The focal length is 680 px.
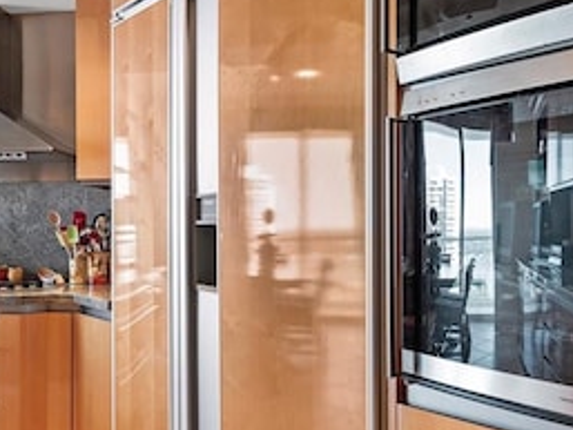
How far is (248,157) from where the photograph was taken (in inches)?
68.9

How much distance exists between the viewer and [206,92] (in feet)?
6.38

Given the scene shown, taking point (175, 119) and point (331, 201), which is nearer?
point (331, 201)

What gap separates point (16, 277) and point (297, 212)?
224 centimetres

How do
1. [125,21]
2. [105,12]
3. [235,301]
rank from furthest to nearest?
[105,12]
[125,21]
[235,301]

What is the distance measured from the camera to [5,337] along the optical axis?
2.68 metres

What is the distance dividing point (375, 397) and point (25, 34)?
2.87 meters

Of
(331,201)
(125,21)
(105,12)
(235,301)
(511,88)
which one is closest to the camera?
(511,88)

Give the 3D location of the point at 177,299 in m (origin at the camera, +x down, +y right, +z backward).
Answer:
(0.26, -0.34, -2.03)

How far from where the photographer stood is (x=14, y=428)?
2.67 m

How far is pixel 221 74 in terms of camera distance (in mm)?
1857

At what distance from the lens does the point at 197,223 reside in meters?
2.00

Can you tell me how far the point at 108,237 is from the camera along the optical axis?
11.1 feet

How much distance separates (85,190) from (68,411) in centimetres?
121

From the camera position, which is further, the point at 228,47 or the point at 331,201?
the point at 228,47

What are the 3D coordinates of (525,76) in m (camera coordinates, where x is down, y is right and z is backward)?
(-0.23, 0.39, -1.20)

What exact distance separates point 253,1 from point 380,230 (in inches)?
27.9

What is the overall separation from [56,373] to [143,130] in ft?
3.85

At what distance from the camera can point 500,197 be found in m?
1.25

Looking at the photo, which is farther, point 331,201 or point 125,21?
point 125,21

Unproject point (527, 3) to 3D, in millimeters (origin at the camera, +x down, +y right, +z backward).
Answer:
(-355, 399, -1205)

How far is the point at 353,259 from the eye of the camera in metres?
1.47

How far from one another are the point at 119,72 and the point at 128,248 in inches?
24.5
